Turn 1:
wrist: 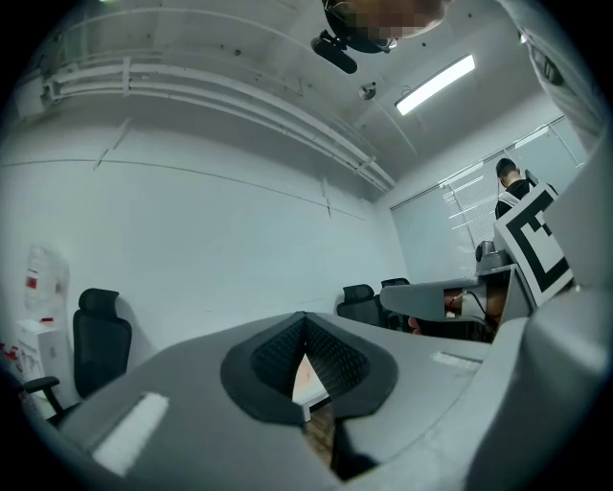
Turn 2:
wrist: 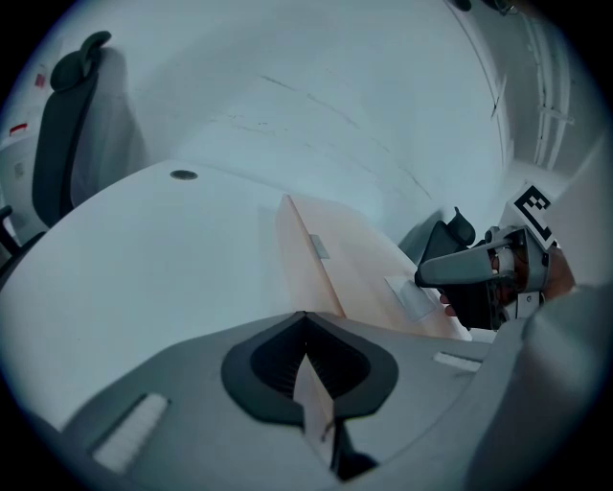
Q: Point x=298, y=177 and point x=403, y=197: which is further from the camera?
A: Point x=403, y=197
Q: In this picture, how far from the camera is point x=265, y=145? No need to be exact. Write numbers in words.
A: Thirty-eight centimetres
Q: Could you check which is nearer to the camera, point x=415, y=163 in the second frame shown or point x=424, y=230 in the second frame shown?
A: Point x=415, y=163 in the second frame shown
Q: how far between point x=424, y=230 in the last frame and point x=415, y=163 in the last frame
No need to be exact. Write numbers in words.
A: Fifty-six centimetres
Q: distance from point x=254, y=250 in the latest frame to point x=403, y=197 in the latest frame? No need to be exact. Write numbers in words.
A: Seventy-six centimetres
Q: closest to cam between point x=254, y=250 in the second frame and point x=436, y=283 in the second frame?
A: Point x=436, y=283 in the second frame
